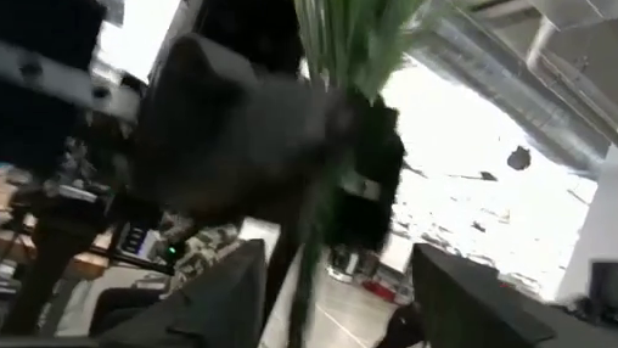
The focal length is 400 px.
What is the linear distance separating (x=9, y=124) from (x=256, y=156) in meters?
0.084

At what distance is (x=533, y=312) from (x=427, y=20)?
9.619 ft

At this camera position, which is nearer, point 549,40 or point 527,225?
point 549,40

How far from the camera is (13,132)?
0.129 metres

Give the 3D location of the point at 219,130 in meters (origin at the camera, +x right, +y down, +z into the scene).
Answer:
(-0.030, -0.014, 0.133)

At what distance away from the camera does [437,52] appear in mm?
2880

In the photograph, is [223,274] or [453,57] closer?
[223,274]

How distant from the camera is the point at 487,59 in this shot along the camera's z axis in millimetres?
2914

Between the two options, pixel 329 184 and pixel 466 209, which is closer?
pixel 329 184

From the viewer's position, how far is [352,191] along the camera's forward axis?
0.682 ft

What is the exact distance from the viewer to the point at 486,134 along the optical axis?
4051mm

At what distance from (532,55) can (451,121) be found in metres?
1.763

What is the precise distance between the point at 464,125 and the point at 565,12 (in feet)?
7.424

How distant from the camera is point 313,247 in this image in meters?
0.117

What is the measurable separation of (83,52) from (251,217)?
86mm

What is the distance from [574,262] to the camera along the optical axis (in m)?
2.862

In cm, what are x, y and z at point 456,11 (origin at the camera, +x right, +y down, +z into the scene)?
(101.7, -111.5, 275.1)

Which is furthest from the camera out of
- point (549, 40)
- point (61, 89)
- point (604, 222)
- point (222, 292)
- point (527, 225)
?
point (527, 225)

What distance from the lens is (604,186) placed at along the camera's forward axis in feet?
9.402

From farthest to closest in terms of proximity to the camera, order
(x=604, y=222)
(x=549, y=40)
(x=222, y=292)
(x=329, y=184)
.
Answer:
(x=604, y=222)
(x=549, y=40)
(x=329, y=184)
(x=222, y=292)

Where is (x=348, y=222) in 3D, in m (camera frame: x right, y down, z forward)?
(0.021, 0.025, 0.207)

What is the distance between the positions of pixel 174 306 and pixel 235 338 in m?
0.019

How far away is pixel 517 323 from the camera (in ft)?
0.211
